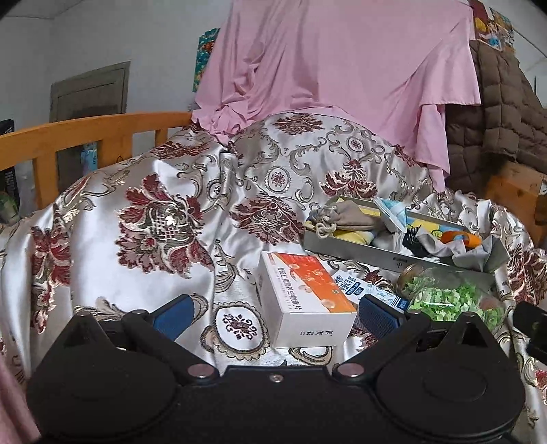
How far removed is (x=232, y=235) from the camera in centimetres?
40.2

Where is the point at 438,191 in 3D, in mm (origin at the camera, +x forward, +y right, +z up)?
(699, 521, 143)

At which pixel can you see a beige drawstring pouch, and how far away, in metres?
[345, 215], 0.414 metres

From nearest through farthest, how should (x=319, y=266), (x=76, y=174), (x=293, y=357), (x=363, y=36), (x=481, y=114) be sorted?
(x=293, y=357) < (x=319, y=266) < (x=481, y=114) < (x=363, y=36) < (x=76, y=174)

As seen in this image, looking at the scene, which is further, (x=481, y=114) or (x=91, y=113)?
(x=91, y=113)

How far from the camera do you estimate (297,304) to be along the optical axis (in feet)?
0.723

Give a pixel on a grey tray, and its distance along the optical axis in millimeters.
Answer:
[356,252], 390 millimeters

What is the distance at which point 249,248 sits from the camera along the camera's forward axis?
0.370m

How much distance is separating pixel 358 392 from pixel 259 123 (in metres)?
0.852

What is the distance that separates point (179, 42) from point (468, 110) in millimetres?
1386

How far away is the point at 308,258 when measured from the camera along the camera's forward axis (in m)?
0.322

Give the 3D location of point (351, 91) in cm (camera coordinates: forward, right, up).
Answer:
(94.6, 32.1, 62.4)

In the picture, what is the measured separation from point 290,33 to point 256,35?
0.163 metres

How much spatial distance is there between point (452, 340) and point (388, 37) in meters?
1.298

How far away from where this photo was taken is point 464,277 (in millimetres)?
312

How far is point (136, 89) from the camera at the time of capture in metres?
1.132

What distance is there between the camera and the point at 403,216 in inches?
15.02

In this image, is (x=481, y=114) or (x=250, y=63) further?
(x=250, y=63)

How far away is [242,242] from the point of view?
386 mm
